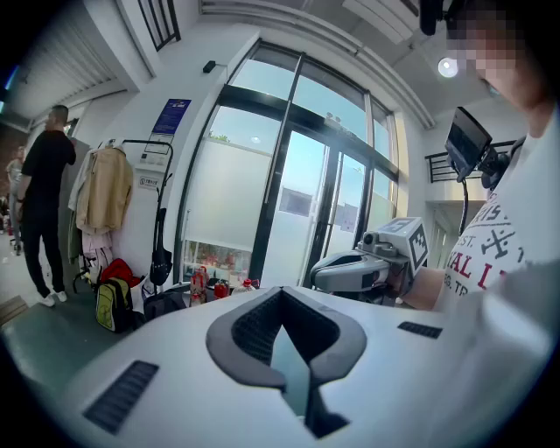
pixel (277,191) or the coat rack at (158,223) farther away	Pixel (277,191)
pixel (342,232) z-depth	1.95 meters
3D distance between the coat rack at (158,223) and pixel (315,248)	1.79 meters
distant one of pixel (335,168), the black bag at (160,262)	Pixel (335,168)
depth to pixel (337,187)	1.84 meters
pixel (346,163) range from camera	1.88 meters
